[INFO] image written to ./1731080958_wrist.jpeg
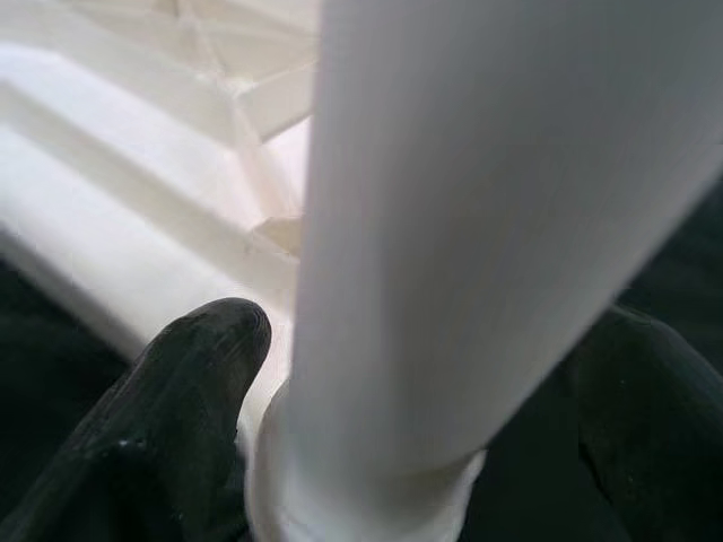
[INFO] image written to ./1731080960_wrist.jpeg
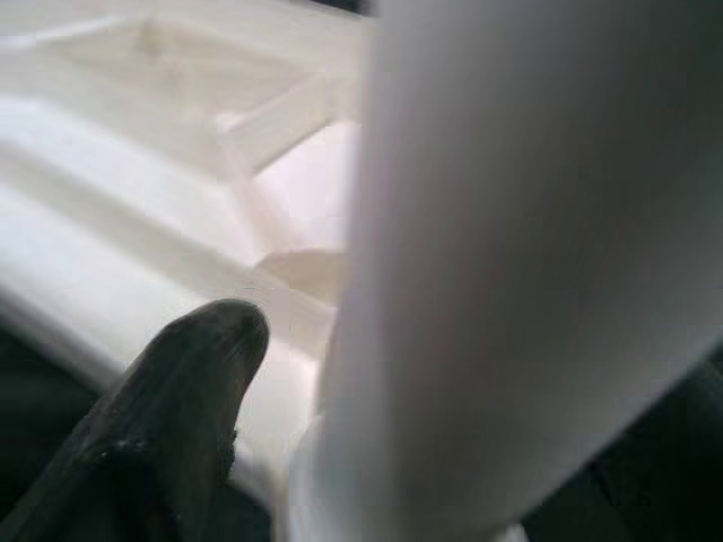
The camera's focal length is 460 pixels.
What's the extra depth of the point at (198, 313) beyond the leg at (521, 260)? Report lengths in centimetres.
Something like 3.3 cm.
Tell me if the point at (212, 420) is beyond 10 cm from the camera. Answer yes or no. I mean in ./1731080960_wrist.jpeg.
no
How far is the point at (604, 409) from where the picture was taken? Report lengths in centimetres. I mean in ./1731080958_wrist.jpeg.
Around 7.1 cm.
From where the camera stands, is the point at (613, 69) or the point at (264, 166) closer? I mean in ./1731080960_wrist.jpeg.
It looks like the point at (613, 69) is nearer.
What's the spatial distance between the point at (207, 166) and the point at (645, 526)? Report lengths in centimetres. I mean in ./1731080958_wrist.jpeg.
Straight line: 18.9 cm.
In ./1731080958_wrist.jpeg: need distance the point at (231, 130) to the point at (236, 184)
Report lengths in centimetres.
Looks like 3.9 cm.
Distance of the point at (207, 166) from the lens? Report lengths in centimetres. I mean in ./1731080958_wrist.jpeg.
I'd estimate 19.9 cm.
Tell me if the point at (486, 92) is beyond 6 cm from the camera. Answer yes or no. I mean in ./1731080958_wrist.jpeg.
no
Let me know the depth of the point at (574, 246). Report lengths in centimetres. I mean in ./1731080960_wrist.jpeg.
4.6 cm or so.
